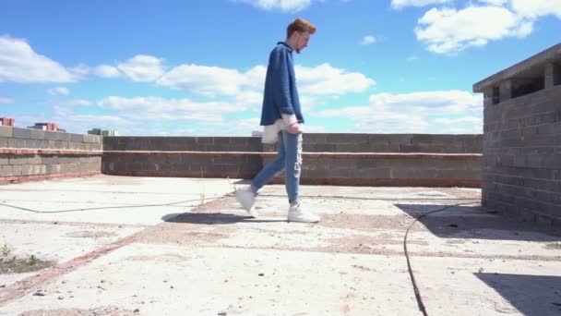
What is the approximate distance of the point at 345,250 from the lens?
9.96 feet

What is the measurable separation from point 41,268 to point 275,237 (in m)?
1.59

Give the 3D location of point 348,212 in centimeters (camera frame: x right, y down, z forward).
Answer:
(73, 59, 489)

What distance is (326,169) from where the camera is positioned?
9461 millimetres

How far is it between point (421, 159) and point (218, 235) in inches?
266

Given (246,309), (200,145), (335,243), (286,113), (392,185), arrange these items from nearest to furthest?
(246,309), (335,243), (286,113), (392,185), (200,145)

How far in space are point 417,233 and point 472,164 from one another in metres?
6.13

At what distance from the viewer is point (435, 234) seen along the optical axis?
3.70 meters

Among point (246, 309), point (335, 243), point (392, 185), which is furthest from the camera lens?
point (392, 185)

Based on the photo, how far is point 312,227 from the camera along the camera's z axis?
12.8 feet

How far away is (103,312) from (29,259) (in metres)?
1.07

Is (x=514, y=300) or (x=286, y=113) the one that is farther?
(x=286, y=113)

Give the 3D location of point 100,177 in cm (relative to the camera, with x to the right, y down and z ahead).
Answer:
(-404, 44, 1022)

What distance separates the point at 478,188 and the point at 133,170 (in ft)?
25.5

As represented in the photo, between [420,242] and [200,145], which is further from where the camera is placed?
[200,145]

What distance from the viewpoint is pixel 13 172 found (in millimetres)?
8070

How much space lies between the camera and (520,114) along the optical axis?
467 cm

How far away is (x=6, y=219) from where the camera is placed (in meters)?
3.95

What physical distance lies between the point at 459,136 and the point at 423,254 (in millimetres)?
7178

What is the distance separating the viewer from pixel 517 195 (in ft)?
15.6

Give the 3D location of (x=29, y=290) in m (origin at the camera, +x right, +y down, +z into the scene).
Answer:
(-1.16, 0.61, 2.11)

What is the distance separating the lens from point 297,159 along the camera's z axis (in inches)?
166

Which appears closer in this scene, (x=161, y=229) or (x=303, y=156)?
(x=161, y=229)
